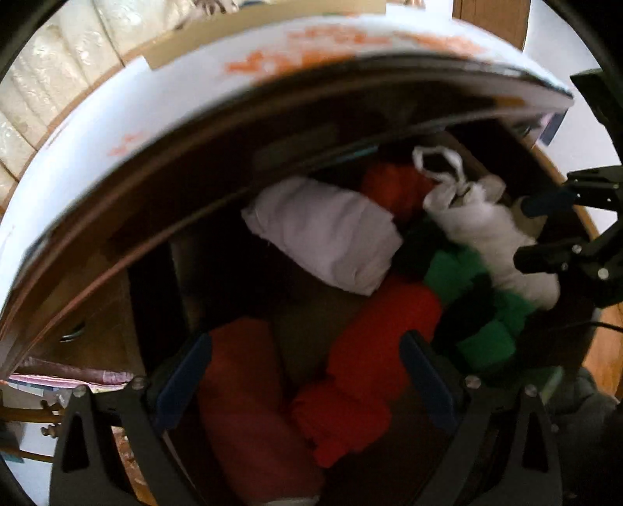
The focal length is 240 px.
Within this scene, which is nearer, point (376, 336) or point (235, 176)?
point (235, 176)

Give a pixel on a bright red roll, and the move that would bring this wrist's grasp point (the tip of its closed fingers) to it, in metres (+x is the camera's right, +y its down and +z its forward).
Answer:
[370,362], offset (0.044, 0.028, 0.012)

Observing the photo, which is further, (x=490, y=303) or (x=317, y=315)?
(x=317, y=315)

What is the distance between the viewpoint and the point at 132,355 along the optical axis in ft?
0.40

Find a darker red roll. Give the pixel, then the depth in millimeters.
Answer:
(241, 389), 142 millimeters

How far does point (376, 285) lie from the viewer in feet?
0.58

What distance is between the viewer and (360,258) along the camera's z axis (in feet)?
0.60

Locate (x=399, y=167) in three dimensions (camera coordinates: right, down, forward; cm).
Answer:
(9.0, -9.3, 19.9)

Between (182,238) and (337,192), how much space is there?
0.17 m

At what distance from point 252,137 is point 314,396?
153mm

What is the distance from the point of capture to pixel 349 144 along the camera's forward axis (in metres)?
0.12

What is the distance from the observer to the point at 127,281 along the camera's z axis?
0.14 m

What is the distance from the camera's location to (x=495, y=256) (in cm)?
13.2

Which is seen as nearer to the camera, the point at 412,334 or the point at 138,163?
the point at 138,163

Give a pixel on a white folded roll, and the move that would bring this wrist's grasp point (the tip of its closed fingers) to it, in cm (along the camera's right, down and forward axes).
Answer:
[327, 233], offset (1.9, -6.2, 6.3)

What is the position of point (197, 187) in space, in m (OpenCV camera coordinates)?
(-0.049, -0.036, 0.098)

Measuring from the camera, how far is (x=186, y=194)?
9.8 centimetres

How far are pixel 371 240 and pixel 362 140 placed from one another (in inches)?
3.33

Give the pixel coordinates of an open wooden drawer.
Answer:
[524,162]

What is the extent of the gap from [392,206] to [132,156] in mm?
193

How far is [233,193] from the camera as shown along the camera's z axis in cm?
11.8
